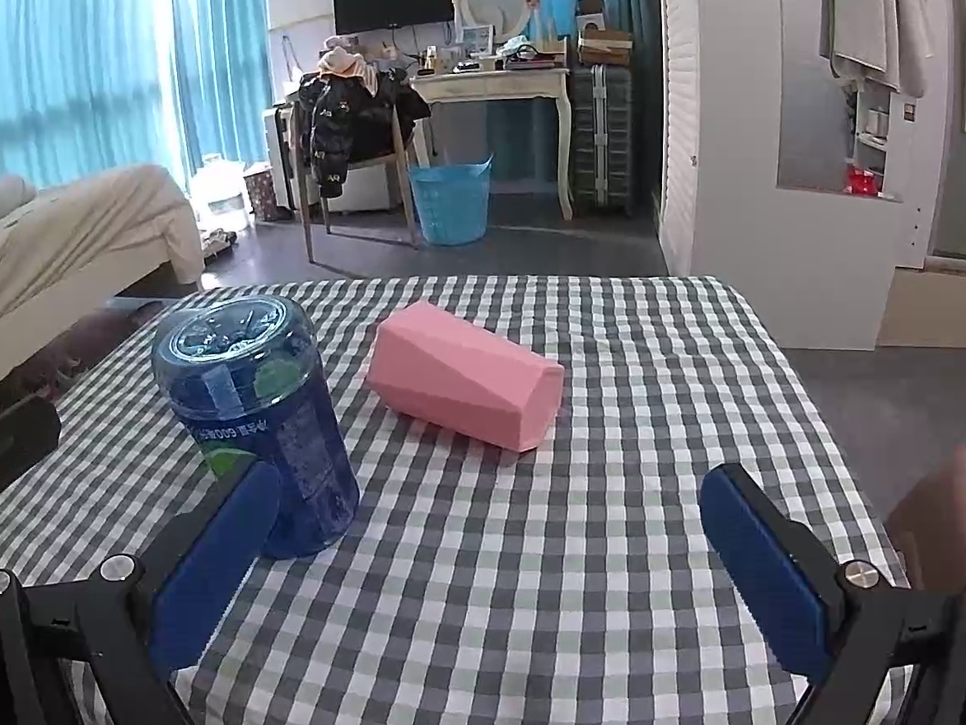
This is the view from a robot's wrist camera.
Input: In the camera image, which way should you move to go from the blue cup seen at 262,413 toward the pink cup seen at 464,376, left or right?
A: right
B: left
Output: A
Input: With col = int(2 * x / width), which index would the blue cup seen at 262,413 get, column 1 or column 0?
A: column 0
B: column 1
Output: A
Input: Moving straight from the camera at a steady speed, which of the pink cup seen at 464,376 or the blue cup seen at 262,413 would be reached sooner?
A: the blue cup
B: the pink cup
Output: A
